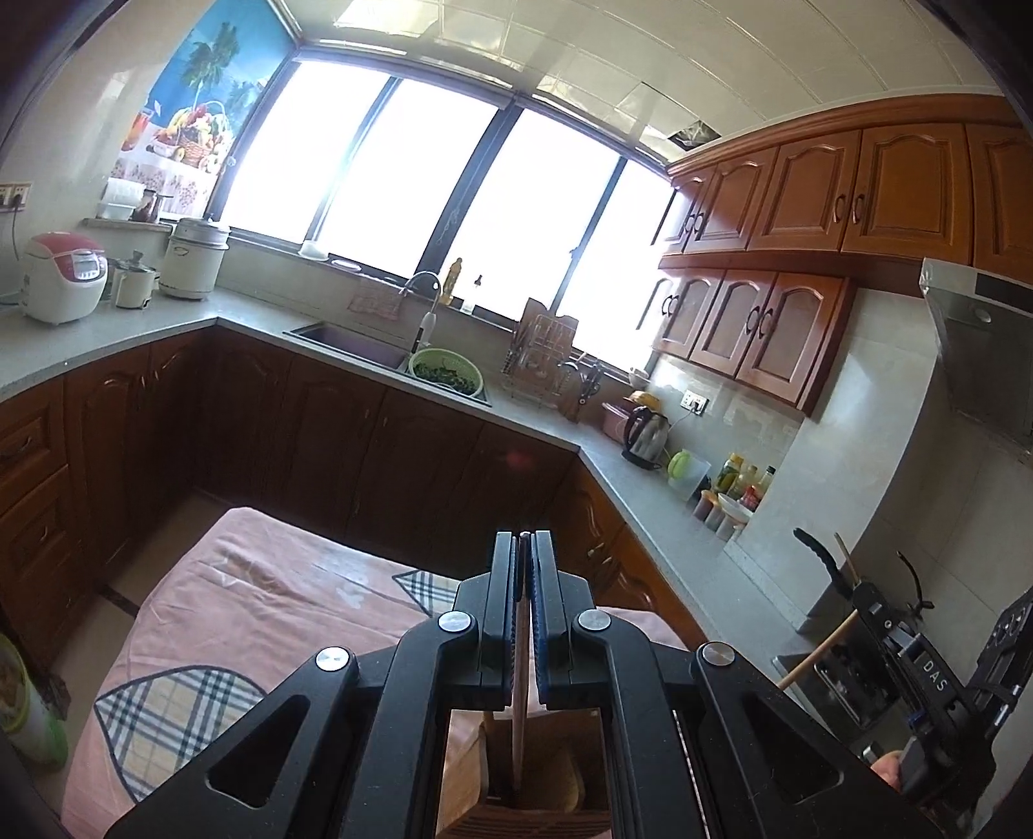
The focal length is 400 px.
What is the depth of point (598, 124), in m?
1.540
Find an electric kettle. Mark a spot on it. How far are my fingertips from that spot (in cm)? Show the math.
Where the fingertips would meet: at (518, 547), depth ≈ 13.1 cm
Electric kettle: at (647, 429), depth ≈ 170.8 cm
Ahead = object depth - fingertip depth = 170.8 - 13.1 = 157.7 cm
Right of the fingertips ≈ 56.4 cm
Down from the fingertips ≈ -9.6 cm
Distance = √(ahead² + right² + down²) = √(157.7² + 56.4² + (-9.6)²) = 167.8 cm
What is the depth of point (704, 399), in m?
1.737
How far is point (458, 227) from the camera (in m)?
1.793
